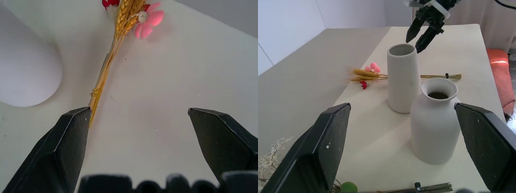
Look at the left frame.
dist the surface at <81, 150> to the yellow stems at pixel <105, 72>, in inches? 5.3 in
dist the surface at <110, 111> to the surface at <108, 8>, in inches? 5.4 in
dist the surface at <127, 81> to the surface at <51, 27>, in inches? 5.1 in
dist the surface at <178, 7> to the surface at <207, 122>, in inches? 8.8 in
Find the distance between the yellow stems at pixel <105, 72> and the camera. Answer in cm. 20.3 cm
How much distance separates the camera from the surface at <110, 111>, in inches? 7.9 in
